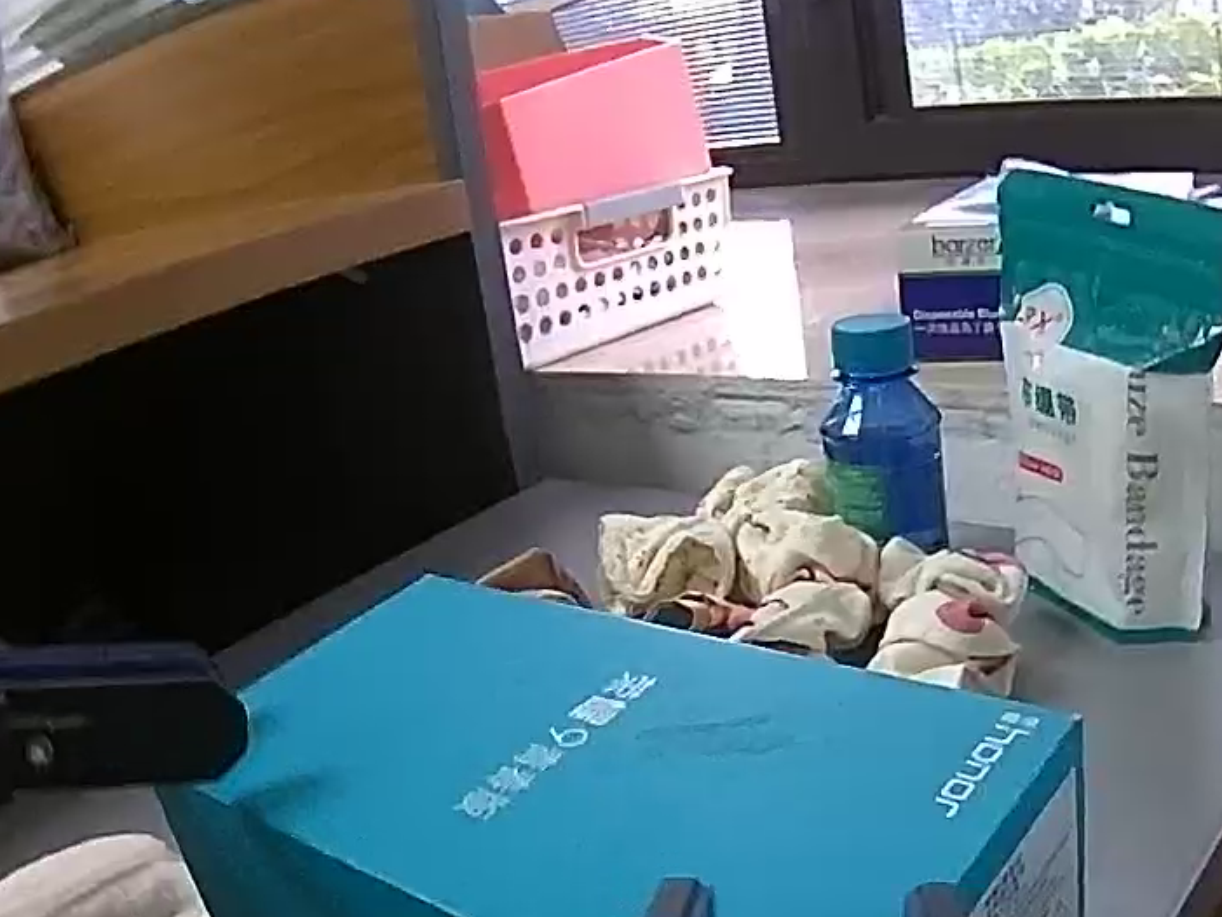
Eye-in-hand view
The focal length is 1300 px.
To place the teal box at [673, 757] at the bandage pouch, the robot would have to move it horizontally to the right in the image.
Relative to the bandage pouch, the blue bottle is on the left in the image.
toward the teal box at [673, 757], the camera-relative depth direction for the bandage pouch: closer
depth from camera, the blue bottle vs the teal box at [673, 757]: farther
The bandage pouch is the target; the vertical direction the teal box at [673, 757] needs to travel in the image is up.
Vertical direction in the photo, the teal box at [673, 757] to the blue bottle: up.
